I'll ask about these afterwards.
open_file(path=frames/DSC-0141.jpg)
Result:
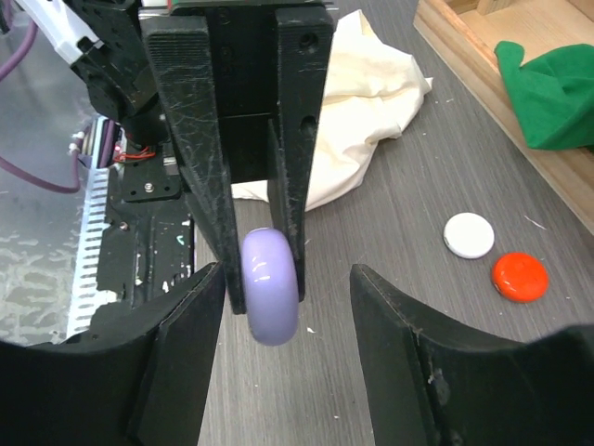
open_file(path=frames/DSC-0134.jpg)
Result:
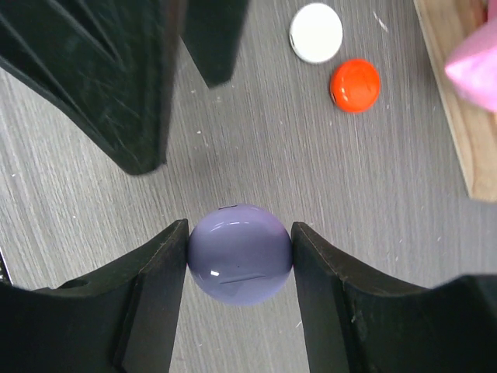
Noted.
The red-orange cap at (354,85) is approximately 0.049 metres in width.
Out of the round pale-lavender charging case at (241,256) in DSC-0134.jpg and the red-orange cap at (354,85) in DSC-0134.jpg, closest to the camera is the round pale-lavender charging case.
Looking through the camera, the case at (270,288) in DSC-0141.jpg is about 0.136 metres away.
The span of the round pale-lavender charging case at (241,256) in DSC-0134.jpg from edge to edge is 0.045 metres.
